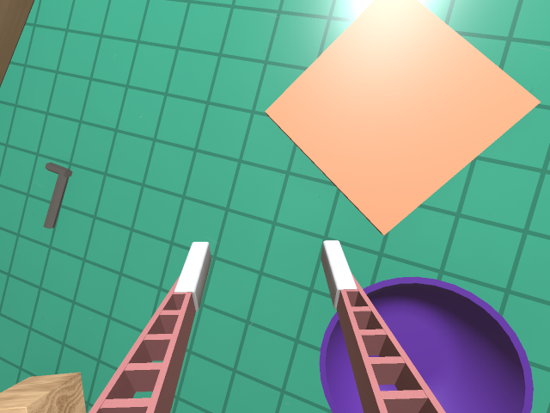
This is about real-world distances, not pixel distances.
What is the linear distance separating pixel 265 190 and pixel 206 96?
0.252ft

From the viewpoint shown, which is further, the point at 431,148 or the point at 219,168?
the point at 219,168

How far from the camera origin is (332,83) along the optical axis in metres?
0.155

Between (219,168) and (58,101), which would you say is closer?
(219,168)

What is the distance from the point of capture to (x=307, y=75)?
158 millimetres

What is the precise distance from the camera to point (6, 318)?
8.27 inches

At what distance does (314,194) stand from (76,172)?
18.0 cm

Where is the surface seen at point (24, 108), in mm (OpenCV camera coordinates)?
(-202, -79, 211)

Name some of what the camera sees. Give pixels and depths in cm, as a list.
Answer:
- tile [398, 108]: 14.7 cm
- bowl [440, 348]: 14.3 cm
- hex key [57, 193]: 19.6 cm

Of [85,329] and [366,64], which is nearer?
[366,64]

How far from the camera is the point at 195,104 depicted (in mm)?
180

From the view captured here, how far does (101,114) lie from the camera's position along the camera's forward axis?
196 mm

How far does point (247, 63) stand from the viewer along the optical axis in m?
0.173

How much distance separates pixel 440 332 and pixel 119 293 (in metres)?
0.208

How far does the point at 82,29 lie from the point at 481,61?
272 millimetres

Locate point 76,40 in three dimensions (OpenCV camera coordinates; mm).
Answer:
(-154, -128, 202)

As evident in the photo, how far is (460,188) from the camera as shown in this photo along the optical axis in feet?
0.479

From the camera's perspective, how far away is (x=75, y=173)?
200 millimetres
